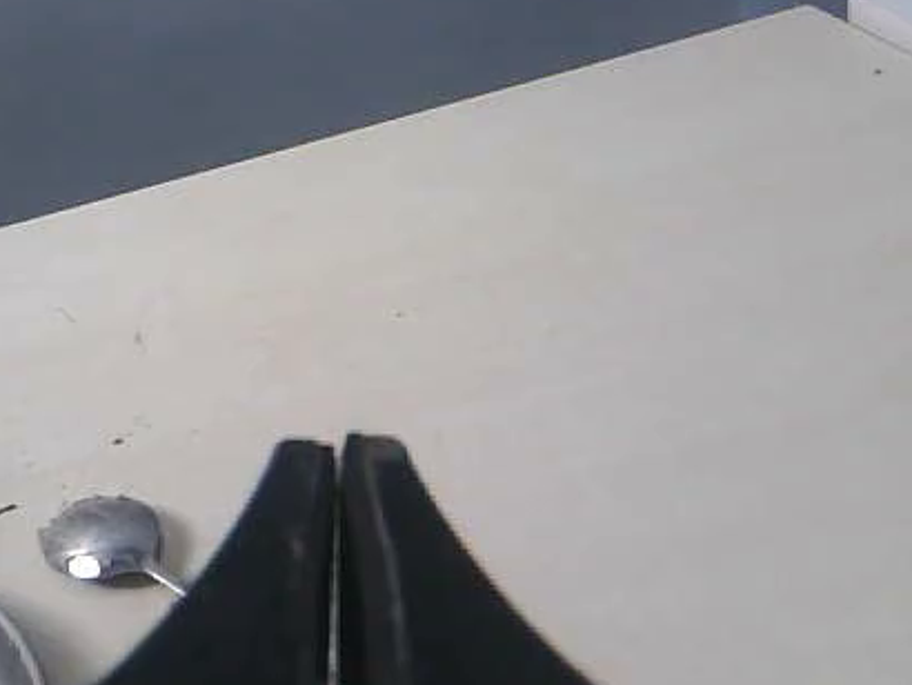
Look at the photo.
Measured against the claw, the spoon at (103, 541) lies left.
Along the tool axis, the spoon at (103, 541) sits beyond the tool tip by 10 inches.
